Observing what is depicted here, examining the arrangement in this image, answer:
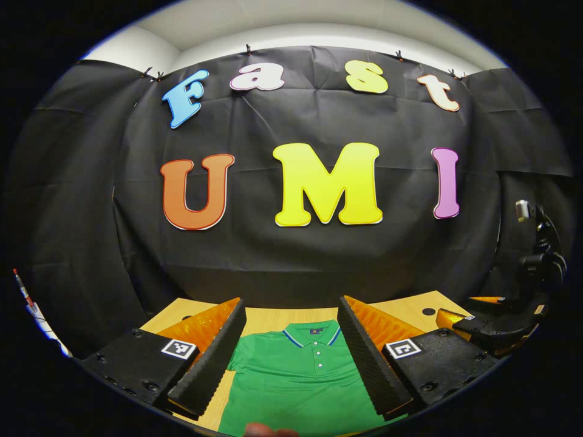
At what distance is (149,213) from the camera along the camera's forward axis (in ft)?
1.99

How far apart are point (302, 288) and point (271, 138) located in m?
0.57

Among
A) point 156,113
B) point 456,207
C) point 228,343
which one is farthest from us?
point 156,113

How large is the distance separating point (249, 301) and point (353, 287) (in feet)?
1.20

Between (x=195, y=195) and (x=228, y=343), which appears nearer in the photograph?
(x=228, y=343)

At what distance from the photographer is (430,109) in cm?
51.4

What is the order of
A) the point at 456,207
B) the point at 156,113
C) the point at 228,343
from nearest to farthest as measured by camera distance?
the point at 228,343
the point at 456,207
the point at 156,113

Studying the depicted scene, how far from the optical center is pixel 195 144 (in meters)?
0.62

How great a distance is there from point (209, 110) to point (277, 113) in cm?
29.2

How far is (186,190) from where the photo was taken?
62.4 centimetres

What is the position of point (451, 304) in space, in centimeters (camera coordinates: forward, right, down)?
(45.4, 57.8, 35.0)

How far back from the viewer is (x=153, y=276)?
62.6cm

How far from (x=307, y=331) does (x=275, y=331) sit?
0.09 m

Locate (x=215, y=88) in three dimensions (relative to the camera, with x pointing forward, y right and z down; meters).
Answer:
(0.603, -0.329, -0.632)

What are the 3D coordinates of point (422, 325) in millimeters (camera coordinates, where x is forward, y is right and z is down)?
(401, 393, 364)

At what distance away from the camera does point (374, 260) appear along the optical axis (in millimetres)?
586

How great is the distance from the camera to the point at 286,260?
596 mm

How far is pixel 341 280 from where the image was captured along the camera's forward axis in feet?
1.95

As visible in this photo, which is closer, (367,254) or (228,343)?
(228,343)

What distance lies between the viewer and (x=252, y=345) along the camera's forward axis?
0.40 metres

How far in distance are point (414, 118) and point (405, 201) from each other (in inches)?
15.40

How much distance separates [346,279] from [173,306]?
2.086 ft
